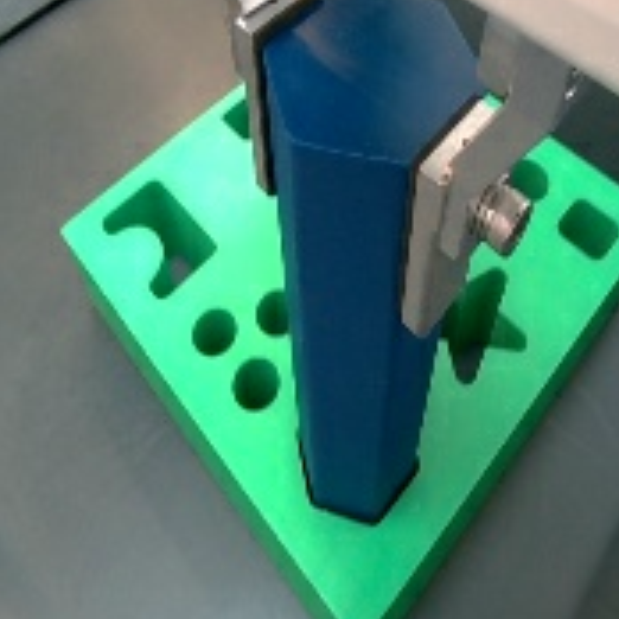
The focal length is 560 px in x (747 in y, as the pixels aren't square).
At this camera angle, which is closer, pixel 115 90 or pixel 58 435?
pixel 58 435

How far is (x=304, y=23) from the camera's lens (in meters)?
0.14

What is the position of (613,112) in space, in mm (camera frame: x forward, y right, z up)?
(342, 189, 92)

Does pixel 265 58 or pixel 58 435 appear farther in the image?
pixel 58 435

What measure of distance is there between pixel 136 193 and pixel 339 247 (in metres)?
0.21

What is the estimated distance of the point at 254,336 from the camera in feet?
0.87

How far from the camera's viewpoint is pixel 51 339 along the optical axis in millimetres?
335

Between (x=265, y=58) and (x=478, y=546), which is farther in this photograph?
(x=478, y=546)

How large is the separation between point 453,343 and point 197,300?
5.40 inches

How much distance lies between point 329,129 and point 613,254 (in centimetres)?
21.5

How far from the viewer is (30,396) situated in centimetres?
31.7

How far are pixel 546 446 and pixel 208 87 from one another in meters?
0.31

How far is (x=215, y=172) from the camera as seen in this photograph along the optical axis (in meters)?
0.32

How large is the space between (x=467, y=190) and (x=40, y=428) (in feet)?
0.91

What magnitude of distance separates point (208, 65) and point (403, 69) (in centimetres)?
35.7

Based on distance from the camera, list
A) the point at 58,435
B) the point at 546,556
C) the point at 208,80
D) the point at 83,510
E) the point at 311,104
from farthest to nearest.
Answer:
the point at 208,80 > the point at 58,435 > the point at 83,510 > the point at 546,556 > the point at 311,104

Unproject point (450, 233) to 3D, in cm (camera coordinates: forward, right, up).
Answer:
(11.4, 2.9, 1.2)

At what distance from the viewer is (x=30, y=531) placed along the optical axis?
0.28 metres

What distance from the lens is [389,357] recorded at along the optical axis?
0.15 meters

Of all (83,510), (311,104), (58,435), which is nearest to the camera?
(311,104)

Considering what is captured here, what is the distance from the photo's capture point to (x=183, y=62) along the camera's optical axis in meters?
0.46

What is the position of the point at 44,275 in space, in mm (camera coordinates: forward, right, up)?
(359, -169, 16)

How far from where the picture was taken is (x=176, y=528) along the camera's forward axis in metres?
0.28
